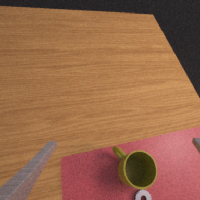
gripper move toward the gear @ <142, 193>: 4.8 centimeters right; 25.6 centimeters down; 13.5 centimeters forward
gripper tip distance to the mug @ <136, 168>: 29.3 centimeters
